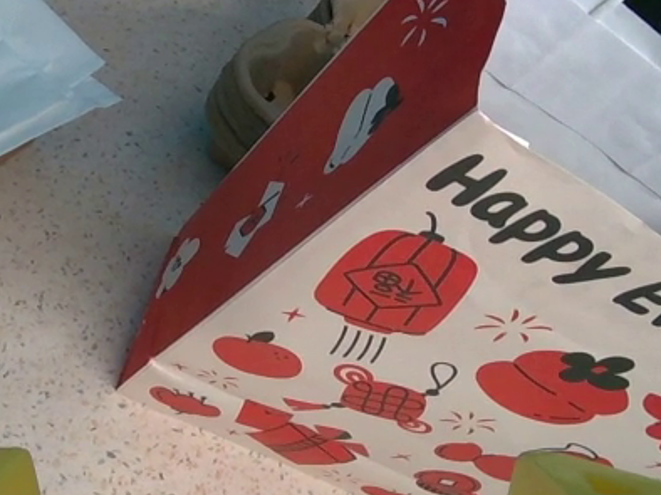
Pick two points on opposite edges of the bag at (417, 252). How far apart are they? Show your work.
Actual size ≈ 22.6 cm
Edge pixels: (277, 123), (660, 475)
Size in the image = √((660 - 277)² + (475 - 123)²) = 520 px
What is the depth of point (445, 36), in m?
0.197
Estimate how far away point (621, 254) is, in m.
0.182
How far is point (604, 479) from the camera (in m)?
0.079
